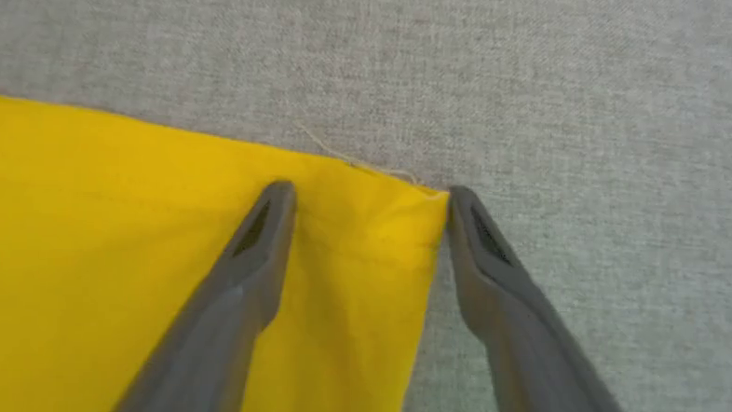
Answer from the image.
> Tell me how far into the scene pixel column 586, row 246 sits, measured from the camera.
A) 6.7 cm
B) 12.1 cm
B
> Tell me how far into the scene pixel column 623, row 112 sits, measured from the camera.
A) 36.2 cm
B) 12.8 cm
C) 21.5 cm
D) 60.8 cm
B
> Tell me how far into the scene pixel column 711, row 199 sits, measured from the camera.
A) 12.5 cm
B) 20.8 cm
A
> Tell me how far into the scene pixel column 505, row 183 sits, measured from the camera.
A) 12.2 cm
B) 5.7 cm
A
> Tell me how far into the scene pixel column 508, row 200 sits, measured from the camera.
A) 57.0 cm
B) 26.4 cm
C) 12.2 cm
C
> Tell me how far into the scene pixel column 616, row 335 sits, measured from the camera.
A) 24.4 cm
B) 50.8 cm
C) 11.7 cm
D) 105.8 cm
C
